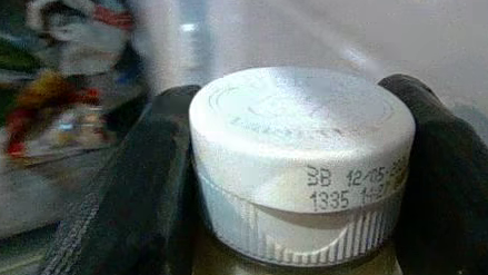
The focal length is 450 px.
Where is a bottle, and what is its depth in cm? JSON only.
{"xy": [297, 177], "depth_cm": 5.9}
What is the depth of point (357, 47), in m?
0.15
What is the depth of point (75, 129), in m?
0.53
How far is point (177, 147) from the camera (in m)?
0.07
